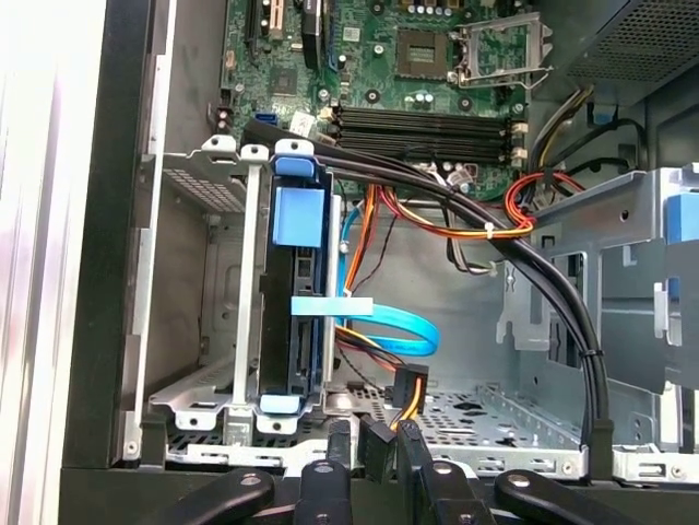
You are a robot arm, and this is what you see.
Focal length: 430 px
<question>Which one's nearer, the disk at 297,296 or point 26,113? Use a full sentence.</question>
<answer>Comparing the disk at 297,296 with point 26,113, the nearer to the camera is the disk at 297,296.</answer>
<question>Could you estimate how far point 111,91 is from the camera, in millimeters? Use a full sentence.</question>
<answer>Along the camera's viewing axis, point 111,91 is 177mm out.</answer>
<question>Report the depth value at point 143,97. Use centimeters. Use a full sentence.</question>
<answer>From the viewpoint of this photo, point 143,97 is 18.0cm away.</answer>
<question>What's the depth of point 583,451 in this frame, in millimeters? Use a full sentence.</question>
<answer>Relative to the camera, point 583,451 sits at a depth of 182mm.</answer>
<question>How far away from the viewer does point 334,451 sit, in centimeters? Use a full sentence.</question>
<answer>Point 334,451 has a depth from the camera of 13.0cm.</answer>
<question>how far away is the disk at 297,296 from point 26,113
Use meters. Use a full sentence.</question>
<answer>distance from point 26,113 to the disk at 297,296 is roughly 0.326m</answer>
